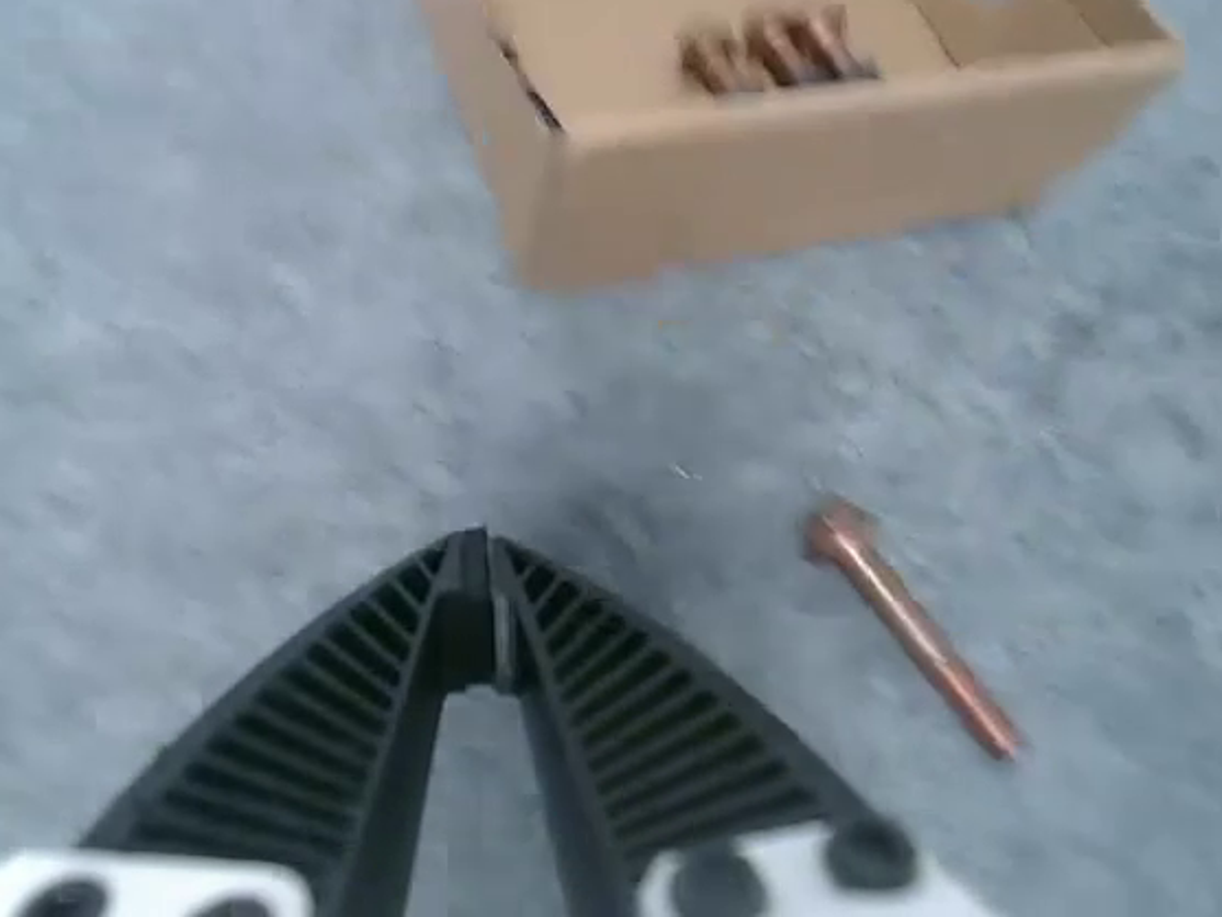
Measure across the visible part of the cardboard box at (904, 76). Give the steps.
True span ~ 20.9 cm
Edge pixels: (448, 76), (1172, 76)
Span in pixels = 1172 - 448 = 724 px
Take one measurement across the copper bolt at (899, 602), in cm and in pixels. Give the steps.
True span ~ 7.0 cm
Edge pixels: (818, 512), (1017, 732)
Span in pixels = sqrt((1017 - 818)**2 + (732 - 512)**2) = 297 px
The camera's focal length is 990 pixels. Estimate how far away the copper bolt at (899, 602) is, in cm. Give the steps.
Distance = focal length * true span / span in pixels = 990 * 7.0 / 297 = 23.3 cm
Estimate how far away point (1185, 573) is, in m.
0.279
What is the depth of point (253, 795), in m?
0.086
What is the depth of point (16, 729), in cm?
21.1
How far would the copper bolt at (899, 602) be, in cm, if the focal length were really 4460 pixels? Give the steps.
Distance = focal length * true span / span in pixels = 4460 * 7.0 / 297 = 105.1 cm
